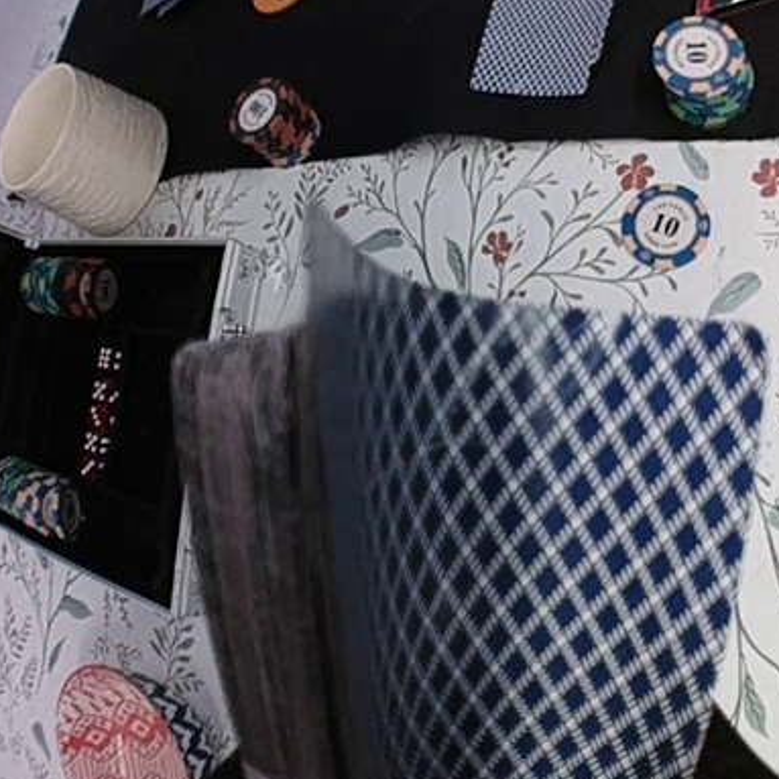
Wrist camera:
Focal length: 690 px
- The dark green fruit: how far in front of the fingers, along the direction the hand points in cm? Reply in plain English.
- This photo doesn't show any dark green fruit.
